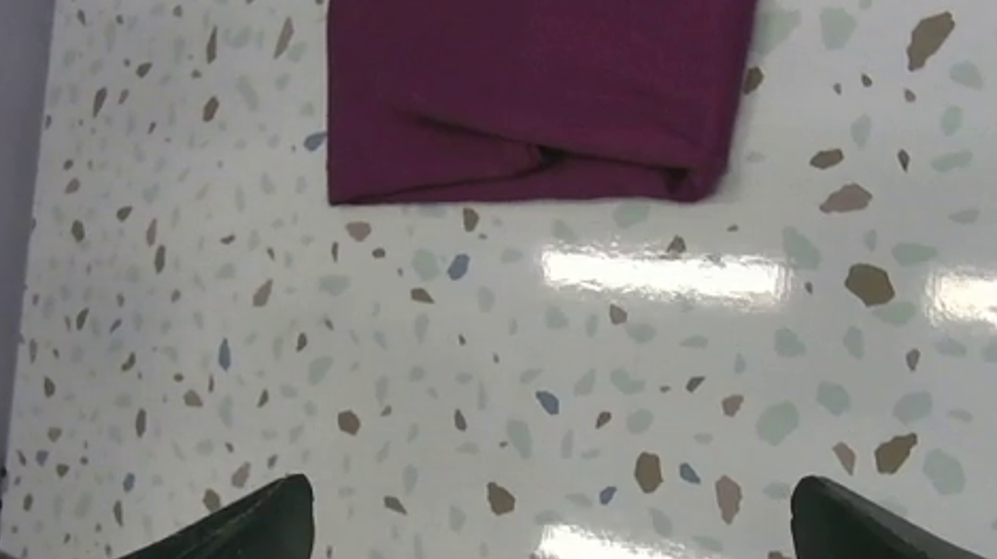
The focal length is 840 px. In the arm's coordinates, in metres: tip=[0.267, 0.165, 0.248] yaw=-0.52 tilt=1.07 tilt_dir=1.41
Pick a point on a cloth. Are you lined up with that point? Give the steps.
Cloth: pixel (538, 30)
Spot straight below the gripper: (853, 478)
Offset right in the picture: about -0.146 m
Offset up in the picture: about 0.226 m
Picture right, in the arm's axes = (cos(yaw), sin(yaw)) = (cos(-0.52), sin(-0.52)) = (0.868, -0.497)
Picture up, in the arm's axes = (-sin(yaw), cos(yaw)) = (0.497, 0.868)
Move = offset right * picture right + offset up * picture up = -0.146 * (0.868, -0.497) + 0.226 * (0.497, 0.868) = (-0.014, 0.269) m
Target = tip + move = (0.267, 0.165) + (-0.014, 0.269) = (0.253, 0.434) m
Length of the move = sqrt((-0.014)^2 + 0.269^2) = 0.269 m
Lined up (within 0.02 m)? 0.269 >= 0.02, so no
